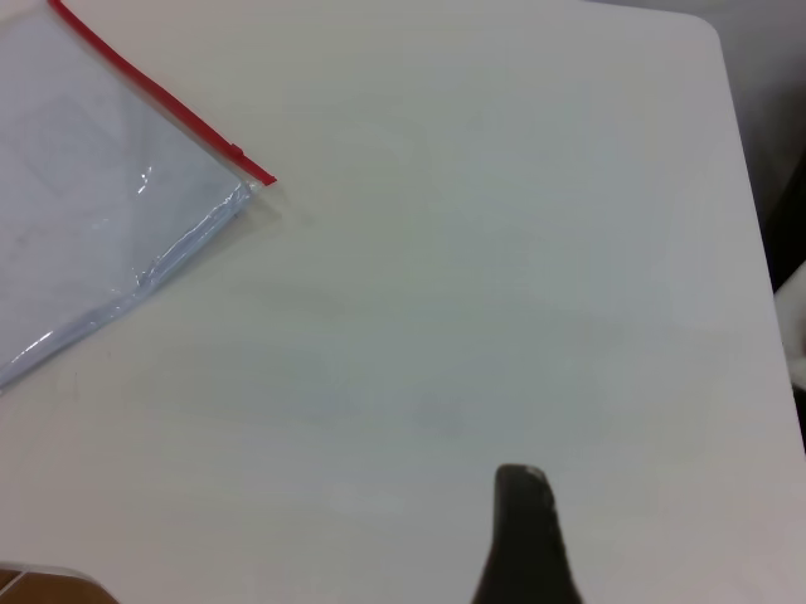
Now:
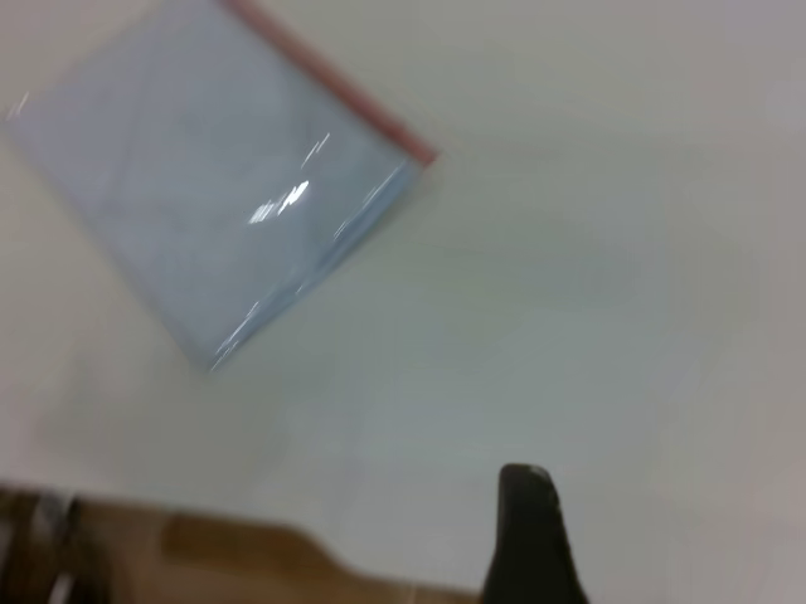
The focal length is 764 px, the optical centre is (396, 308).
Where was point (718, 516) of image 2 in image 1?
hidden
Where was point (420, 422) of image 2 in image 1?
[245, 445]
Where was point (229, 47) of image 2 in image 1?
[64, 68]
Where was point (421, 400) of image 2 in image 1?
[248, 422]
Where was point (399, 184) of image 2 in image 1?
[237, 208]
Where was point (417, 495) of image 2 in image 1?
[237, 523]
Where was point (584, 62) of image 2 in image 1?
[423, 112]
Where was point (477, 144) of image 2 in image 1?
[319, 176]
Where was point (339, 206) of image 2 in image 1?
[171, 226]
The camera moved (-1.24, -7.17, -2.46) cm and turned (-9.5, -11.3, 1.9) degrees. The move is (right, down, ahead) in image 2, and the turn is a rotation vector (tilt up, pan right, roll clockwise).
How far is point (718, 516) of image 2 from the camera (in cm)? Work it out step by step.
Match in image 1: hidden, so can't triangulate
Depth by eye ≈ 47.1 cm
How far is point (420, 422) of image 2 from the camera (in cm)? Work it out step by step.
Match in image 1: (245, 445)
Lens distortion: small
Corrected for the turn = (245, 445) rotated by (9.5, 11.3, -1.9) degrees = (401, 317)
Disparity in y = 317 - 422 = -105 px
Pixels from centre = 317 - 308 = 9 px
Depth = (focal length * move down - pixels from centre * move ahead) / disparity = (764 * (-7.17) - 9 * (-2.46)) / (-105) = (-5477.88 - (-22.14)) / (-105) = -5455.74 / (-105) = 52.0 cm
